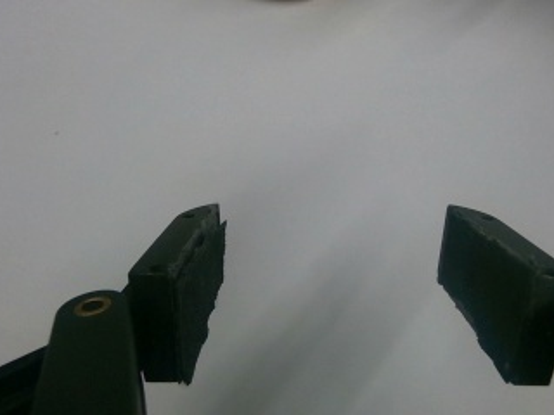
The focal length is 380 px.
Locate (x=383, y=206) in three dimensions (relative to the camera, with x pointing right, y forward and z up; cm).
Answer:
(5.6, 19.3, 0.0)

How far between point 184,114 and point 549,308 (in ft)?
0.66

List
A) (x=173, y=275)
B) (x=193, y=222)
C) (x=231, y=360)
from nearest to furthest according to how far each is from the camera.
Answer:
(x=173, y=275)
(x=193, y=222)
(x=231, y=360)

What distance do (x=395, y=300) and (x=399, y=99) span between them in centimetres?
12.8

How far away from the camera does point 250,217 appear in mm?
190

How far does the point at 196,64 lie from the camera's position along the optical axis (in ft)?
0.80

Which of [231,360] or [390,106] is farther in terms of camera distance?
[390,106]

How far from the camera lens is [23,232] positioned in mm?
184

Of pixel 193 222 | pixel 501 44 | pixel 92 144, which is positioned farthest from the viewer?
pixel 501 44

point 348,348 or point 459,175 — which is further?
point 459,175

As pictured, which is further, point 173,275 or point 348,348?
point 348,348

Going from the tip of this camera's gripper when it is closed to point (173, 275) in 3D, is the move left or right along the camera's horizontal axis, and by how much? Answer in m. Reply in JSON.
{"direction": "left", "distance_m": 0.036}

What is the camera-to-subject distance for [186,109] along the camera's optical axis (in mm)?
224

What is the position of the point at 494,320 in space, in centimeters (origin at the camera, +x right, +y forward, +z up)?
(4.6, 7.7, -2.4)

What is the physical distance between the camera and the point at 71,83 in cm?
23.3

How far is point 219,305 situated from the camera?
6.59 inches

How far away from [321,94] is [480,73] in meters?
0.11

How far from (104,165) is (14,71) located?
97mm

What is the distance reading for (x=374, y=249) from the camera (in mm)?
182

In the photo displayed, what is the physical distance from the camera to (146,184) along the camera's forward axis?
199 mm

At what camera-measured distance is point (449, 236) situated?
9.9 centimetres

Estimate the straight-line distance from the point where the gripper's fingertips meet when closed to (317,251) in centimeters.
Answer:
6.9

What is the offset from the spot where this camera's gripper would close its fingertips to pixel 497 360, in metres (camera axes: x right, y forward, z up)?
(0.029, -0.038, -0.024)

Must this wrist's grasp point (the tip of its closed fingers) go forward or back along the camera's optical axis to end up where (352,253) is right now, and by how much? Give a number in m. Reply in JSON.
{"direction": "forward", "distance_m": 0.068}

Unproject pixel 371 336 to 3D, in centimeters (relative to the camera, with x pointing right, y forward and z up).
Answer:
(4.1, 16.1, -5.6)

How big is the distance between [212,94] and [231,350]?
149 millimetres

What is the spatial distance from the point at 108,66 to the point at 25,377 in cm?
22.0
